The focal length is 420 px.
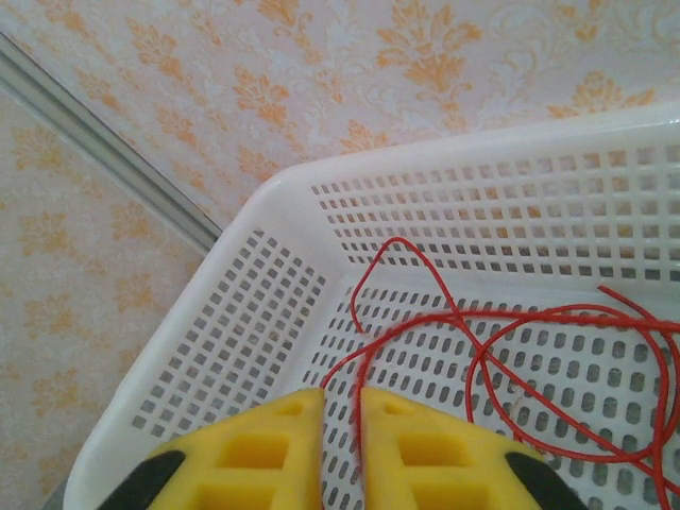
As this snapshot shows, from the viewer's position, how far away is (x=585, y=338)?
227 mm

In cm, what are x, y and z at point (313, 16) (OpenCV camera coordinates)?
(-1.6, -12.7, 22.3)

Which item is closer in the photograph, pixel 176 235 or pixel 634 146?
pixel 634 146

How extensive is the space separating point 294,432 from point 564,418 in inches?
7.39

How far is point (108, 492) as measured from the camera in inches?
9.30

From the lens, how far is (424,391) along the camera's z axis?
0.856 ft

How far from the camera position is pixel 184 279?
58.7cm

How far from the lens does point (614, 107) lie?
0.185 meters

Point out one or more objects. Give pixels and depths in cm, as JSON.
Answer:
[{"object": "white basket", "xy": [276, 213], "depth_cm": 33.4}]

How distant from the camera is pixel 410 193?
0.281 meters

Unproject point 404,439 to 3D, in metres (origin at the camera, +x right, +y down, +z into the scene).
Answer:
(0.010, 0.031, 0.068)

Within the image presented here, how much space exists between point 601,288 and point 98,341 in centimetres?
54.1

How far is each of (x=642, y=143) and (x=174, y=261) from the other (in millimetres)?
543

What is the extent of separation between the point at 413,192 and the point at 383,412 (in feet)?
0.713

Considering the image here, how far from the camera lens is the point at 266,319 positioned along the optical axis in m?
0.327

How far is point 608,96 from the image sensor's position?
0.183m

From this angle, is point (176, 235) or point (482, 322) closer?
point (482, 322)
